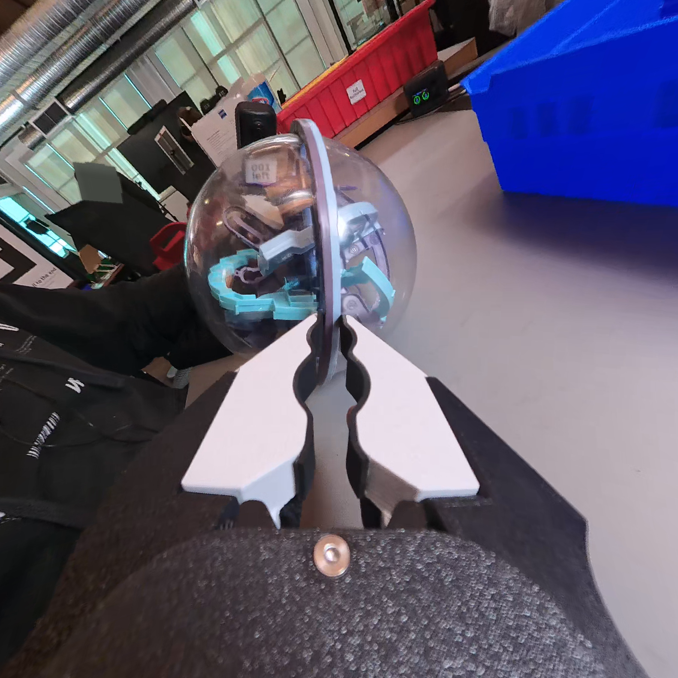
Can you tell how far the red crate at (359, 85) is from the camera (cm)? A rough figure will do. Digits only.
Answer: 70
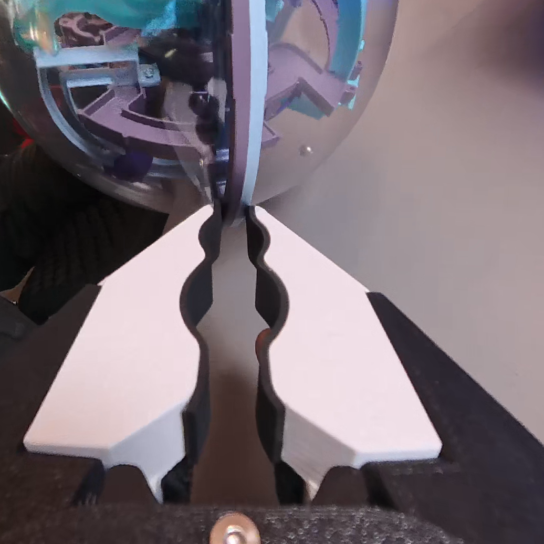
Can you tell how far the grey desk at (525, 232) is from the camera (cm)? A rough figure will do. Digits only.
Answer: 16
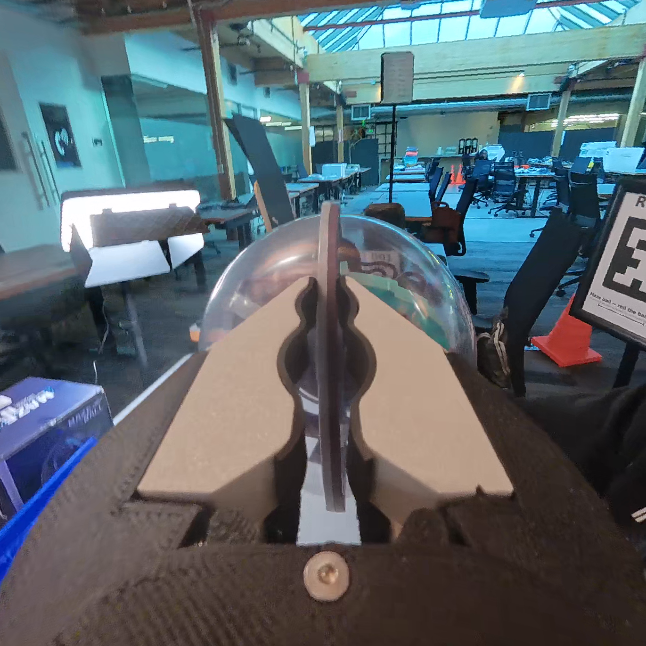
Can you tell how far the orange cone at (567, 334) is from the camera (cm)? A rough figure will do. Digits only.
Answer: 230
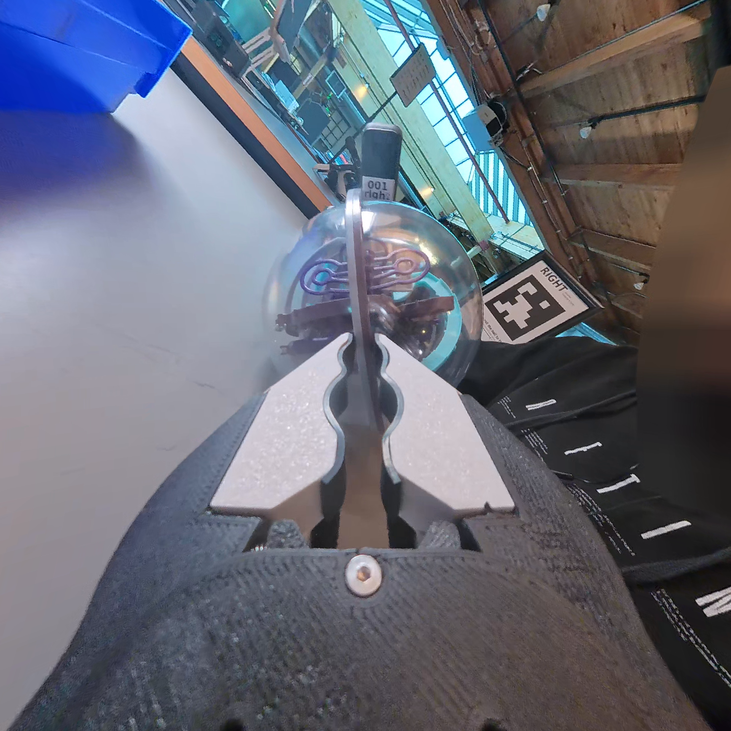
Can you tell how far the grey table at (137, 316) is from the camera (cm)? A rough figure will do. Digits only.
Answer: 16
